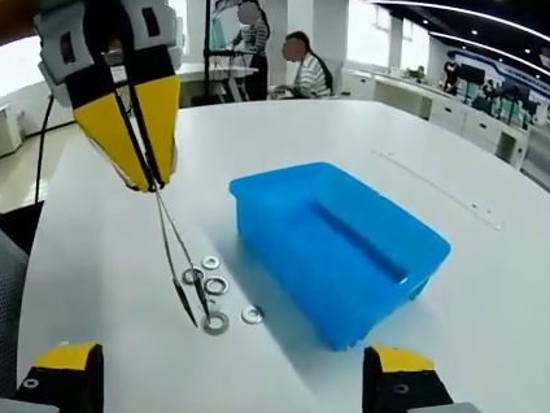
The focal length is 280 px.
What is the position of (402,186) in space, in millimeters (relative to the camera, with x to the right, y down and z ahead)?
(201, -34, 396)

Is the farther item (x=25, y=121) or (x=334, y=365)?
(x=25, y=121)

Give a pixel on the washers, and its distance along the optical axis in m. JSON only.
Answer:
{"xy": [217, 286], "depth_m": 0.205}

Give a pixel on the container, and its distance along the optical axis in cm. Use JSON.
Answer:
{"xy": [339, 239], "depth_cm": 26.6}

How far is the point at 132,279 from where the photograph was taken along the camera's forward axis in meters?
0.20

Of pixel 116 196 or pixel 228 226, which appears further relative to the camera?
pixel 116 196

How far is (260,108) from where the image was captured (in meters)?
0.75

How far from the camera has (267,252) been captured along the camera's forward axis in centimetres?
21.7

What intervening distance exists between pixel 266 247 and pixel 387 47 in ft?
20.21

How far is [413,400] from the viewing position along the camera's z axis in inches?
2.37

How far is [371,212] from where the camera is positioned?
0.25 meters

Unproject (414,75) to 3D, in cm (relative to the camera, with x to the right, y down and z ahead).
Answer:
(289.9, -265.0, 460.6)

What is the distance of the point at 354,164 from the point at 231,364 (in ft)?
1.24

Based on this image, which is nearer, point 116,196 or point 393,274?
point 393,274

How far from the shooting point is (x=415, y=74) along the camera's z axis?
4.58 metres

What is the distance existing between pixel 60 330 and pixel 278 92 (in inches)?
100.20

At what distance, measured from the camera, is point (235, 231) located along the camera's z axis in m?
0.27

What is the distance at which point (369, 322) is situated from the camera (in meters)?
0.13

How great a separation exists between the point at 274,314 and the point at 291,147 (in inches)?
13.65
